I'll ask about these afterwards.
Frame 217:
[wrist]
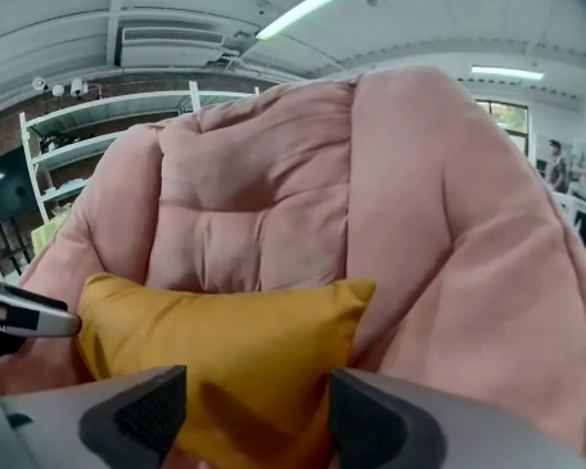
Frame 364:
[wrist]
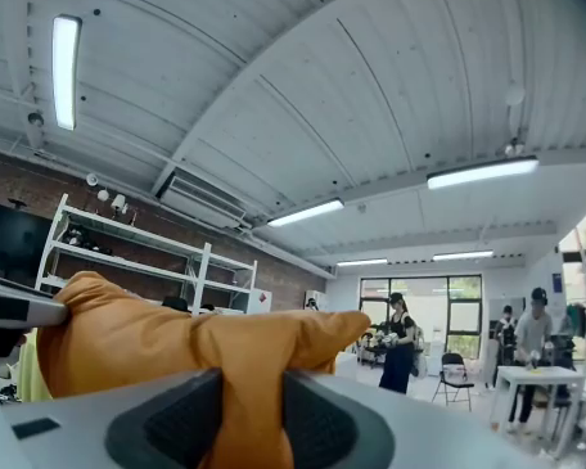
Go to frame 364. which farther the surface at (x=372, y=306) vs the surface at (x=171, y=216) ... the surface at (x=372, y=306)
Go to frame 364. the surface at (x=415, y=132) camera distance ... 1732 millimeters
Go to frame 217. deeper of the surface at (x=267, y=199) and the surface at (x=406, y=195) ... the surface at (x=267, y=199)
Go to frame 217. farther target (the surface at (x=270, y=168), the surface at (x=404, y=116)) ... the surface at (x=270, y=168)
